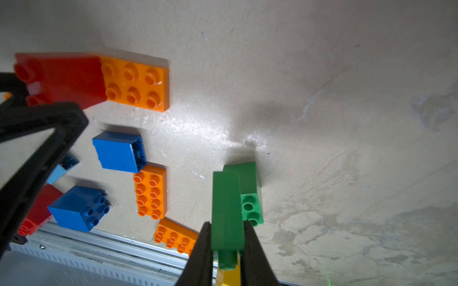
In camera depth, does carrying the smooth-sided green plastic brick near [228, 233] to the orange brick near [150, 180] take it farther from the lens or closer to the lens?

farther

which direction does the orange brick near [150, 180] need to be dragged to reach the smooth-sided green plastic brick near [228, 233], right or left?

right

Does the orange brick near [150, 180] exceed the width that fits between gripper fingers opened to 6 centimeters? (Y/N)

N.

